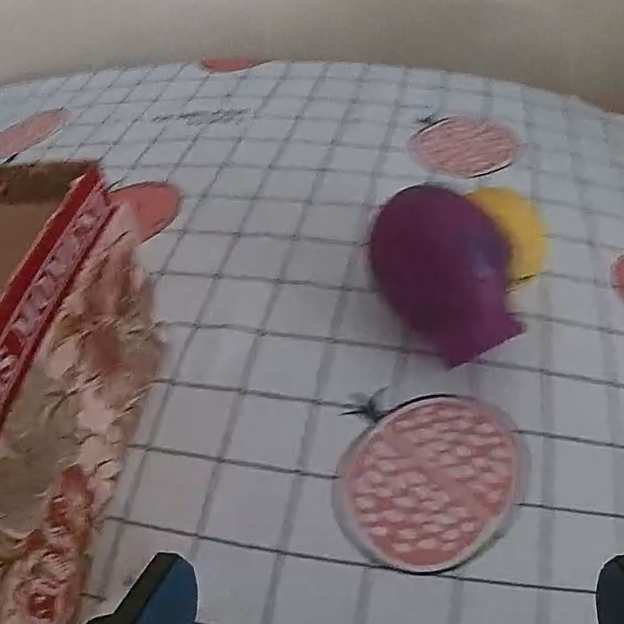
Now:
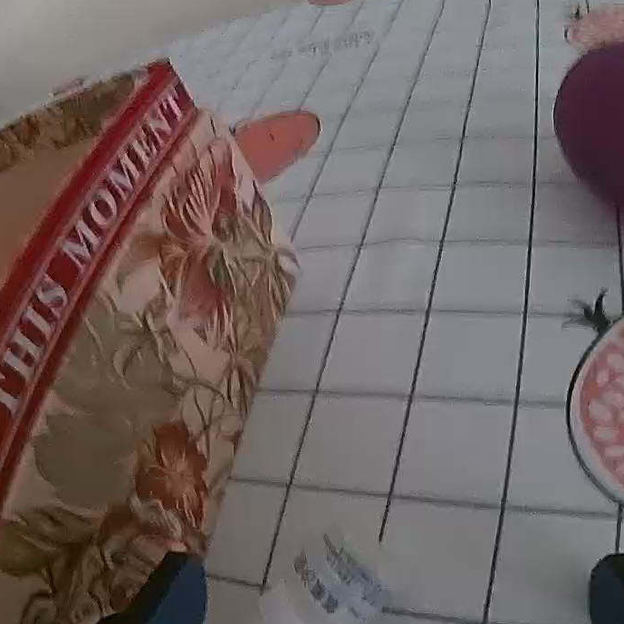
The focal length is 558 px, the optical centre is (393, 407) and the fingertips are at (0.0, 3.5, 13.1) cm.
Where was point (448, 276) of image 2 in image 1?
[261, 363]
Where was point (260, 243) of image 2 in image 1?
[143, 319]
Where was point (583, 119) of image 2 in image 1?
[388, 246]
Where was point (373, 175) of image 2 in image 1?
[216, 261]
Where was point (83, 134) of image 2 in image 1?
[8, 198]
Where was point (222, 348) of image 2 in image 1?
[110, 406]
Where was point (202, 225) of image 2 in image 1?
[108, 306]
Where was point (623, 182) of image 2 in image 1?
[410, 304]
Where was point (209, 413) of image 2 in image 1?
[98, 459]
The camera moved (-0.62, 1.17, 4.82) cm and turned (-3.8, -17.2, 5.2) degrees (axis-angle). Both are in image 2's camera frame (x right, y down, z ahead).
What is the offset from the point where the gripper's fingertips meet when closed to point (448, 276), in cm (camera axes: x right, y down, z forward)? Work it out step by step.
Match in image 1: (261, 363)
Lens distortion: small
Corrected for the turn = (261, 363) rotated by (3.8, 17.2, -5.2) degrees = (425, 331)
Shift in y = 331 − 276 = 55 px
Pixels from centre = 331 − 407 = -76 px
Depth = (focal length × move down − pixels from centre × move ahead) / shift = (558 × 1.17 − (-76) × 4.82) / 55 = (652.86 − (-366.32)) / 55 = 1019.18 / 55 = 18.5 cm
Right of the camera = (x − centre x) × depth / focal length = (448 − 393) × 18.5 / 558 = 1.8 cm
Down from the camera = (y − centre y) × depth / focal length = (276 − 407) × 18.5 / 558 = -4.3 cm
Offset = (right, down, depth) − fingertips = (1.8, -4.3, 18.5) − (0.0, 3.5, 13.1) = (1.8, -7.8, 5.4) cm
Is that point where the fingertips would close? no
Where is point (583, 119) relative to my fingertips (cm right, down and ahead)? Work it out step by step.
Match in image 1: (388, 246)
Lens distortion: too large to triangulate
Estimated depth ≈ 14.1 cm
Right of the camera ≈ 5.6 cm
Down from the camera ≈ -8.5 cm
Offset = (right, down, depth) − fingertips = (5.6, -8.5, 14.1) − (0.0, 3.5, 13.1) = (5.6, -12.0, 1.0) cm
Is that point where the fingertips would close? no
